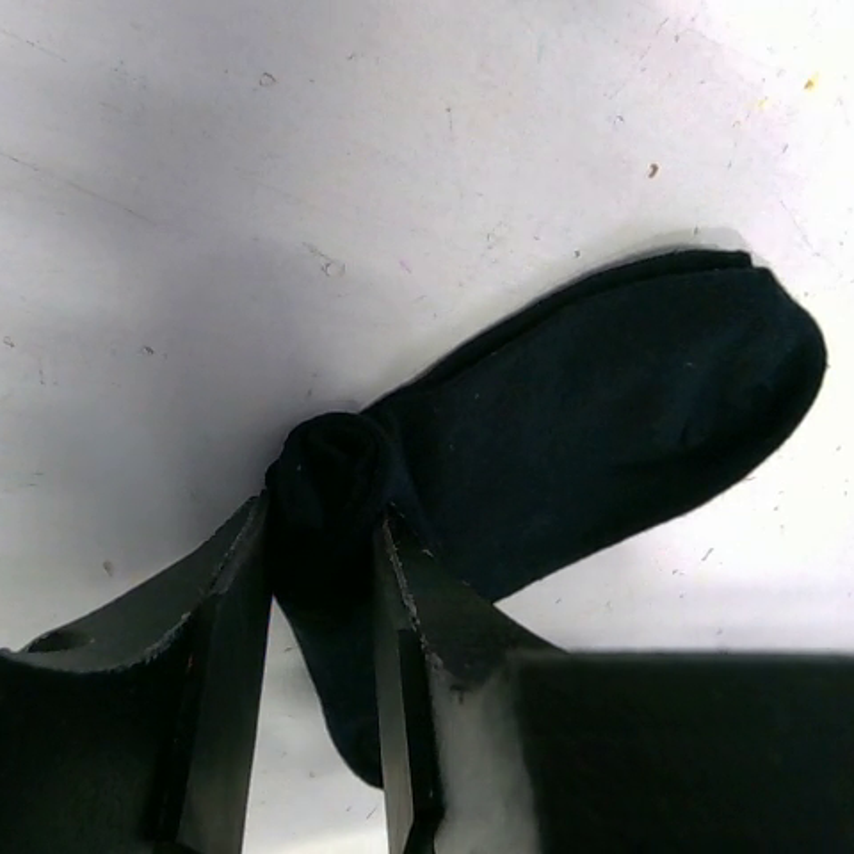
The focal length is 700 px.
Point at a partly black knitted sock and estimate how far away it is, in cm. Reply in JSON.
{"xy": [614, 404], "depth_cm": 17.1}
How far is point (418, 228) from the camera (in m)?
0.131
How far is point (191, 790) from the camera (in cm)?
7.2
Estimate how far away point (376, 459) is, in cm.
14.6
